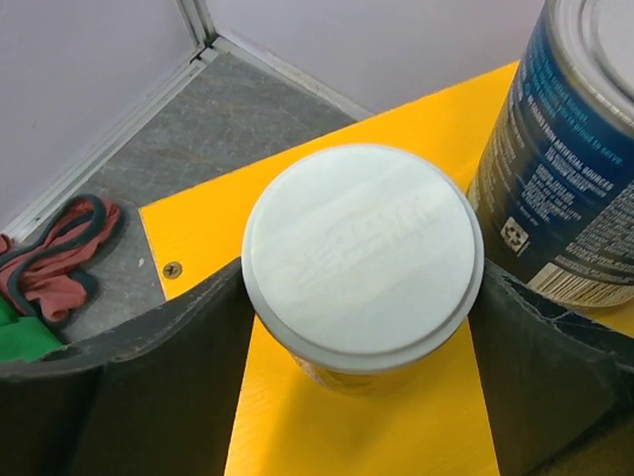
After rotating the image 180 degrees, does the pale lid at pixel (363, 251) appear to the left of the blue-labelled can at pixel (608, 184)? Answer: No.
On which side of the blue-labelled can at pixel (608, 184), left or right as the camera sees it, should a brace go so it doesn't tip when the gripper pulls it sideways? Answer: Left.
